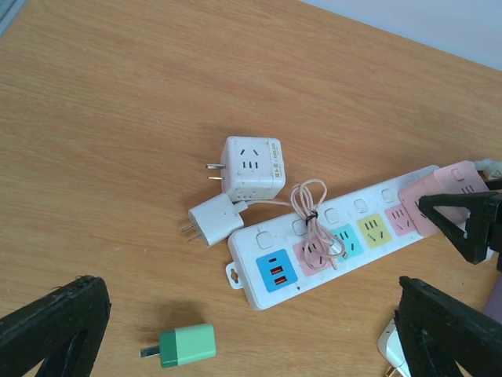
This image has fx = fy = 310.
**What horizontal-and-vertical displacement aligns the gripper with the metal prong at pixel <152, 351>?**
8.1 centimeters to the left, then 16.0 centimeters down

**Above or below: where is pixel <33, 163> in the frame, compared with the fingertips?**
above

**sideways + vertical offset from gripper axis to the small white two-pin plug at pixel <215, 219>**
3.7 centimeters to the left, then 9.2 centimeters down

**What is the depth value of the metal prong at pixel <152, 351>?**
about 25.1 centimeters

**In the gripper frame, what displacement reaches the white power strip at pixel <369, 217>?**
13.2 centimeters to the right, then 11.2 centimeters down, then 22.8 centimeters forward

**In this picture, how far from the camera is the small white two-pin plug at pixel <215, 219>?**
about 30.8 centimeters

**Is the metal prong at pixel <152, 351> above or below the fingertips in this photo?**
below

